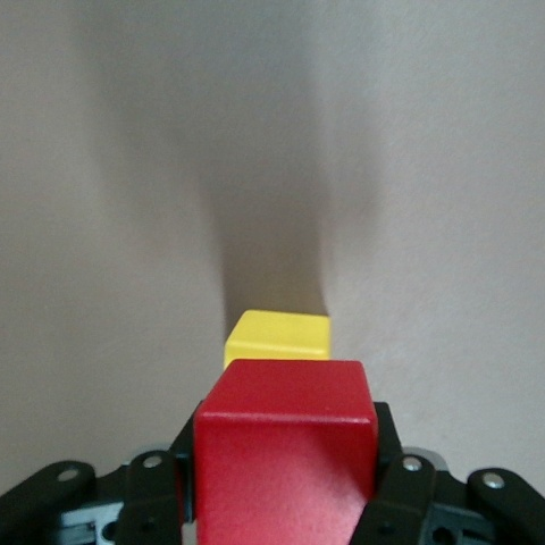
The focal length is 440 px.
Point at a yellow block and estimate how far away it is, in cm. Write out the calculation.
Location: (263, 335)
Opposite edges: (227, 339), (329, 331)
Size in pixels = √((329 − 227)² + (339 − 331)²) = 102 px
True size ≈ 5.4 cm
Distance from the camera = focal length × true size / size in pixels = 440 × 5.4 / 102 = 23.3 cm
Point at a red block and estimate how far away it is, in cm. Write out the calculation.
Location: (286, 430)
Opposite edges: (195, 452), (376, 452)
Size in pixels = 376 − 195 = 181 px
True size ≈ 4.8 cm
Distance from the camera = focal length × true size / size in pixels = 440 × 4.8 / 181 = 11.7 cm
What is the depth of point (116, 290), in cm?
25.7
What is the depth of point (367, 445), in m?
0.116
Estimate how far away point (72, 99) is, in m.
0.232
